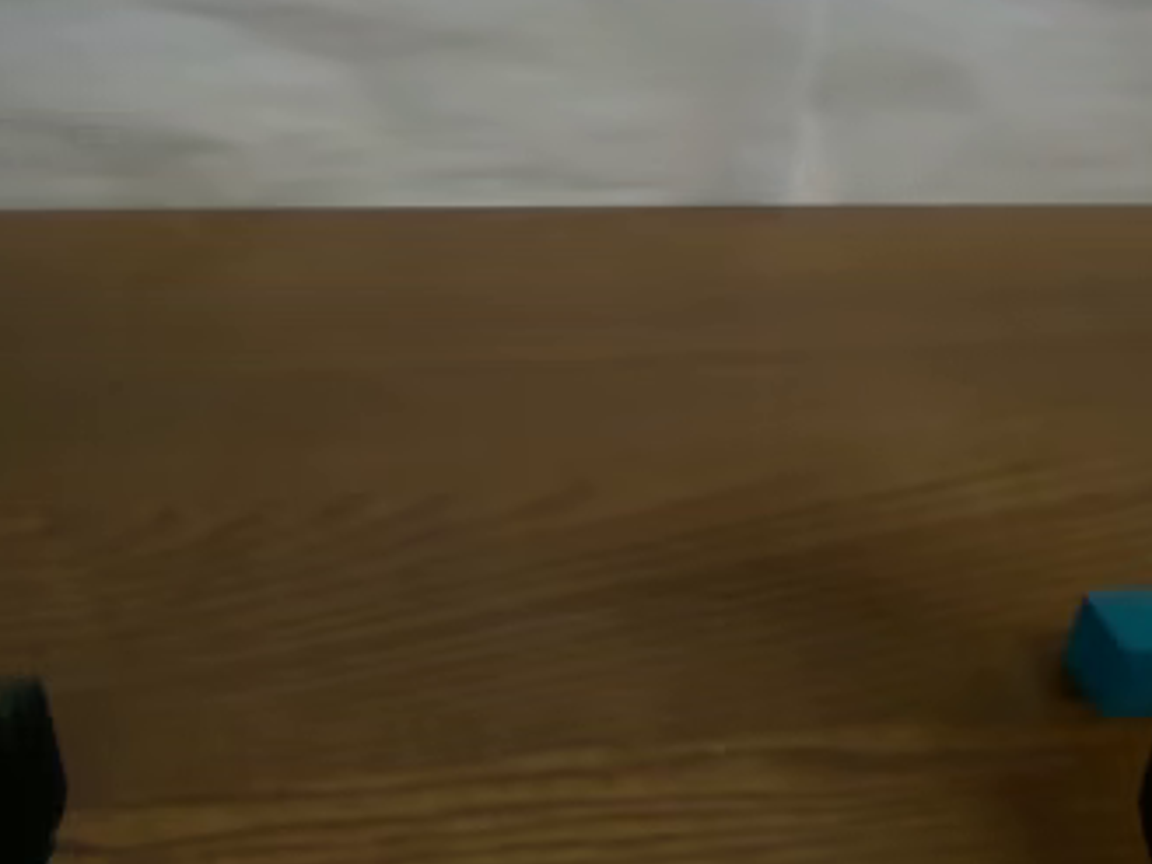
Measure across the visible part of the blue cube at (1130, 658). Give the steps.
Real size ≈ 3.7 cm
Endpoints: (1130, 589), (1130, 715)
Apparent size = 715 - 589 = 126 px
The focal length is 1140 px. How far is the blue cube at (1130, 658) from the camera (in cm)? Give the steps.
Distance = focal length * real size / apparent size = 1140 * 3.7 / 126 = 33.5 cm
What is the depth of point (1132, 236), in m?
0.676
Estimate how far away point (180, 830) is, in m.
0.286
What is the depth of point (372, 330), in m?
0.511
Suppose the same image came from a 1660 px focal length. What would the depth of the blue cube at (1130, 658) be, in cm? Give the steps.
Distance = focal length * real size / apparent size = 1660 * 3.7 / 126 = 48.7 cm
